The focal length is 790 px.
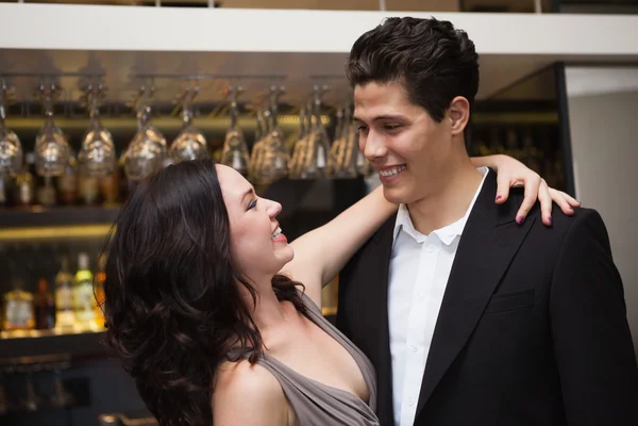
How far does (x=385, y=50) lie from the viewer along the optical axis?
180cm

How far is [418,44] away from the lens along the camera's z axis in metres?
1.81

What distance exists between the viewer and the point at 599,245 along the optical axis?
5.42ft

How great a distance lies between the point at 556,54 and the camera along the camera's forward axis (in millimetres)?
2596

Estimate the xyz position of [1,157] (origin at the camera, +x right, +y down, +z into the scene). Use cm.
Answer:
(-98, -17, 246)

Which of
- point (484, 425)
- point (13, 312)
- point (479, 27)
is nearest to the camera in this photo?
point (484, 425)

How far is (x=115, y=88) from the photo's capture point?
2729 mm

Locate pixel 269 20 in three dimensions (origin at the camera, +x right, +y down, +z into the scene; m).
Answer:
(-0.15, -0.58, 2.38)

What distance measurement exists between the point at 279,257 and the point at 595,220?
69 cm

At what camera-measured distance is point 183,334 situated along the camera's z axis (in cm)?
170

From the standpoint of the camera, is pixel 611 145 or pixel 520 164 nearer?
pixel 520 164

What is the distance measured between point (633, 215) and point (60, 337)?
2.30 meters

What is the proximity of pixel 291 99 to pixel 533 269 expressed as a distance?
4.98ft

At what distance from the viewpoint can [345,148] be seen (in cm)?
282

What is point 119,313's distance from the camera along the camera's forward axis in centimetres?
177

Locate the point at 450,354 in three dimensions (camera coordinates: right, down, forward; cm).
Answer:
(29, 31, 172)

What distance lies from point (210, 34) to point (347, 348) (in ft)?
3.32

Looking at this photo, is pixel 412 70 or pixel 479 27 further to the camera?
pixel 479 27

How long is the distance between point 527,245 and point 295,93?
1395mm

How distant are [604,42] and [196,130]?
1.38 meters

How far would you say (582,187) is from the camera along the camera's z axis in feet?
8.68

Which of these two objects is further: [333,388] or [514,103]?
[514,103]

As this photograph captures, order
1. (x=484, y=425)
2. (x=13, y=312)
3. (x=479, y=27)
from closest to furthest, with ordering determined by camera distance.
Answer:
(x=484, y=425) → (x=479, y=27) → (x=13, y=312)
